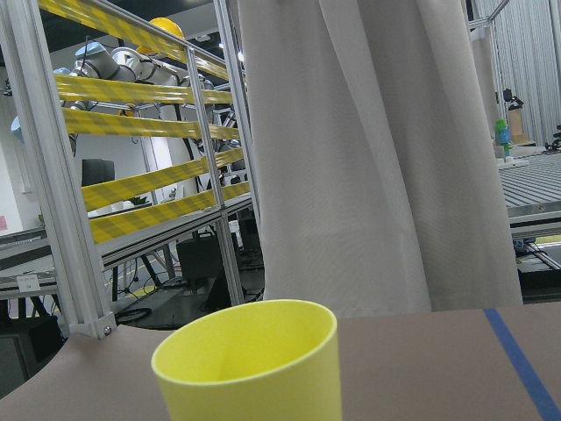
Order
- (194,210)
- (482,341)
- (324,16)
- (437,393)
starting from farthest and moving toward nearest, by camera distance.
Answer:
(194,210)
(324,16)
(482,341)
(437,393)

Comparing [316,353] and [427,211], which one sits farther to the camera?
[427,211]

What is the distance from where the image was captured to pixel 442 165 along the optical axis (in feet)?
1.970

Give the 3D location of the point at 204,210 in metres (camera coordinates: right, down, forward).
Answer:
(-0.493, -0.003, 1.901)

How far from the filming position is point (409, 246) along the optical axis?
23.80 inches

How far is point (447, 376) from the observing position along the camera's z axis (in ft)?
1.057

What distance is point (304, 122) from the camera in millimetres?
626

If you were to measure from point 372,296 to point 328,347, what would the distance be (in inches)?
17.76

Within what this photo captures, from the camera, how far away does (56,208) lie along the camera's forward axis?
489 mm

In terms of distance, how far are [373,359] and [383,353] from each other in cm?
1.1

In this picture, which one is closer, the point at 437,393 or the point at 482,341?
the point at 437,393

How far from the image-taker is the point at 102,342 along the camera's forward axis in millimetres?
497

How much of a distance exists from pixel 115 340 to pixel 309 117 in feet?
1.269

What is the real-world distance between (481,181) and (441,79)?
149 mm

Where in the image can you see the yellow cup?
(254, 377)

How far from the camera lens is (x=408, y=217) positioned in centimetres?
60.3

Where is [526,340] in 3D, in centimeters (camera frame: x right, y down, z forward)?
(17.1, 10.6, 34.6)

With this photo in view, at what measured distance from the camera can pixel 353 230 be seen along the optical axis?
0.629 m
